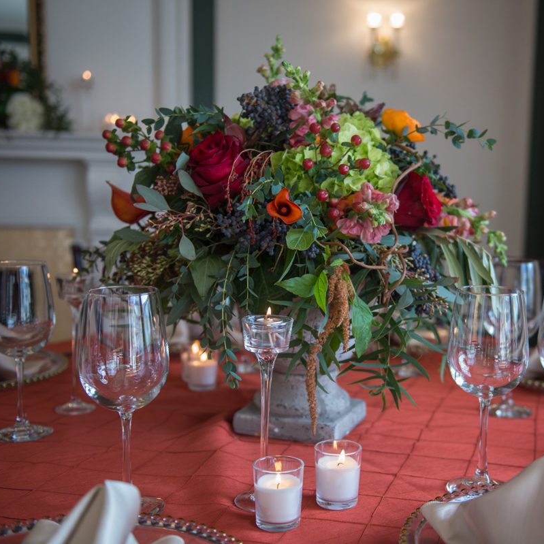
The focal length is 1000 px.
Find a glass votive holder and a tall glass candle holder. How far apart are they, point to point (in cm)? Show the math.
Glass votive holder: pixel (278, 491), depth: about 93.6 cm
Tall glass candle holder: pixel (266, 352), depth: about 99.8 cm
Offset across the image: about 12.7 cm
Depth offset = 99.8 - 93.6 = 6.2 cm
Total distance = sqrt(offset across the image^2 + depth offset^2) = sqrt(12.7^2 + 6.2^2) = 14.1 cm
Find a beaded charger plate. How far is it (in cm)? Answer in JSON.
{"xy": [140, 532], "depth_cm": 87.1}
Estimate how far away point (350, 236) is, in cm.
113.5
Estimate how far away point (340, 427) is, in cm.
120.3
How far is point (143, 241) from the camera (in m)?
1.171
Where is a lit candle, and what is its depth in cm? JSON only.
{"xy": [337, 474], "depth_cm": 98.4}
